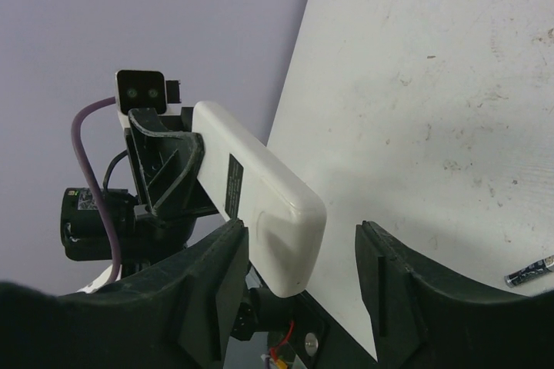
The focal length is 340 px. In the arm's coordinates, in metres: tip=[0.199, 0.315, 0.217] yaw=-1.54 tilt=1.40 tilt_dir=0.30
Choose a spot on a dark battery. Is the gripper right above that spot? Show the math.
Dark battery: at (547, 265)
Going straight down, the gripper lands at: (301, 224)
Offset right in the image ≈ 0.013 m
Offset up in the image ≈ -0.004 m
Image right, in the arm's axes = (cos(yaw), sin(yaw)) = (cos(-1.54), sin(-1.54)) = (0.031, -1.000)
Image up, in the arm's axes = (-sin(yaw), cos(yaw)) = (1.000, 0.031)
Move = offset right × image right + offset up × image up = 0.013 × (0.031, -1.000) + (-0.004) × (1.000, 0.031) = (-0.004, -0.013) m
Target = tip + move = (0.199, 0.315) + (-0.004, -0.013) = (0.195, 0.302) m
Distance to move = √((-0.004)² + (-0.013)²) = 0.014 m
Lined up (within 0.02 m)? 0.014 < 0.02, so yes
